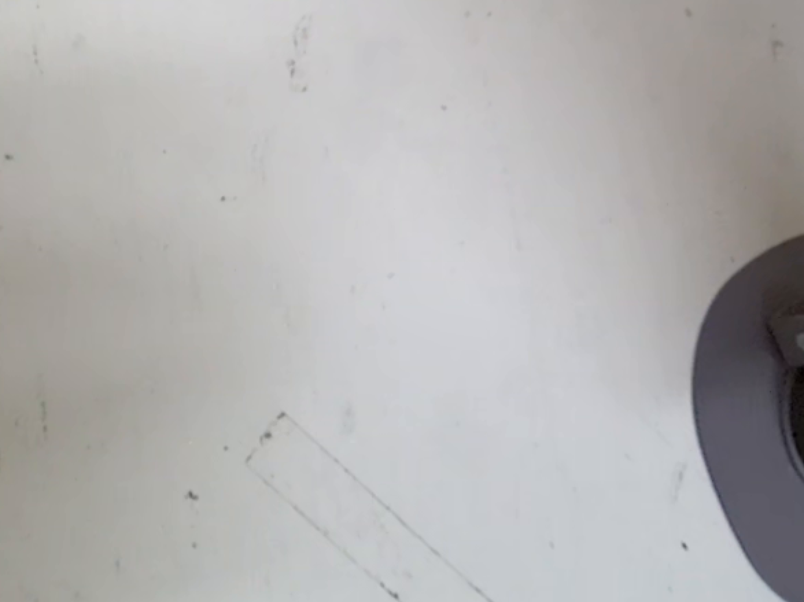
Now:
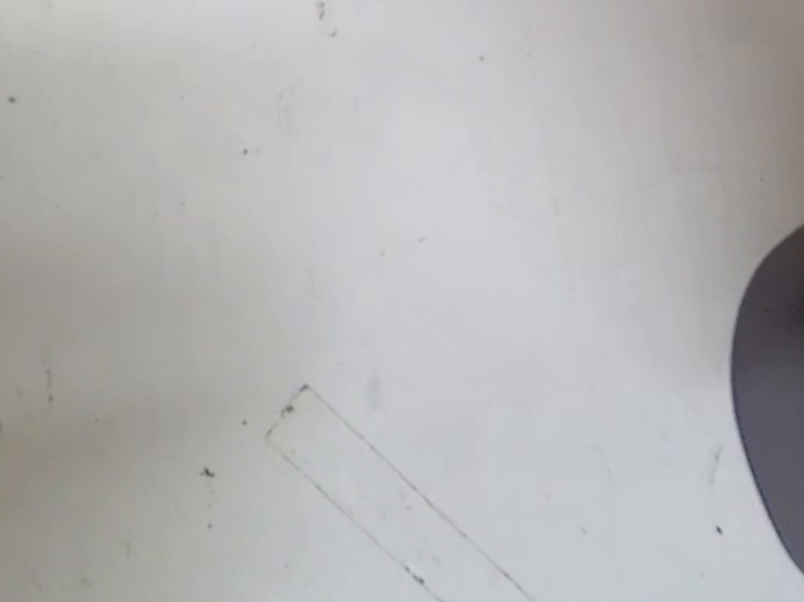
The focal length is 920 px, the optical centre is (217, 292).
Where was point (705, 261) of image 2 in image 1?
[664, 290]
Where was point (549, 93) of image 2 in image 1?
[509, 138]
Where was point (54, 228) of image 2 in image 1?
[46, 272]
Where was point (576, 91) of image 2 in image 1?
[535, 135]
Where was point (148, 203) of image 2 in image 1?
[133, 248]
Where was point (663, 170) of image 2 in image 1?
[620, 207]
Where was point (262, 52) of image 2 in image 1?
[237, 108]
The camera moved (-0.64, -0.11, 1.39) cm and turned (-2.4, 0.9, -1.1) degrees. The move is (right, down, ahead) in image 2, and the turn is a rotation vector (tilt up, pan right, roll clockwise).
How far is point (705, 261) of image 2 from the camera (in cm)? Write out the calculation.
Match in image 1: (664, 290)
Lens distortion: small
With the camera's turn undone = (664, 290) rotated by (2.4, -0.9, 1.1) degrees = (647, 260)
Parallax in x = 647 - 705 = -58 px
Pixels from centre = 647 - 217 = 430 px
Depth = (focal length * move right - pixels from centre * move ahead) / parallax = (920 * (-0.64) - 430 * 1.39) / (-58) = (-588.8 - 597.7) / (-58) = -1186.5 / (-58) = 20.5 cm
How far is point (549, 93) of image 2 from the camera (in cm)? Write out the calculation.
Match in image 1: (509, 138)
Lens distortion: small, but non-square pixels can throw off triangulation
Depth ≈ 19.1 cm
